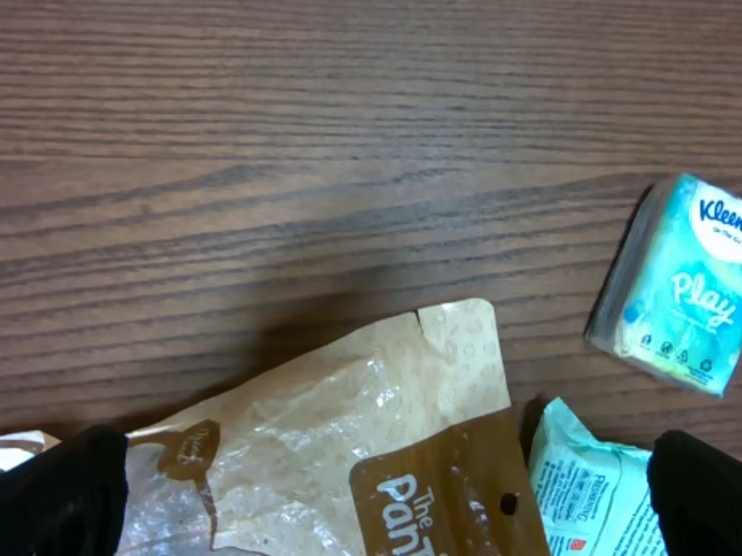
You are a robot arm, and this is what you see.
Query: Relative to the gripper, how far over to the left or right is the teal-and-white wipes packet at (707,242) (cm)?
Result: right 11.5
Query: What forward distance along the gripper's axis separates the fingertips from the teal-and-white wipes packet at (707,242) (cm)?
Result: 11.1
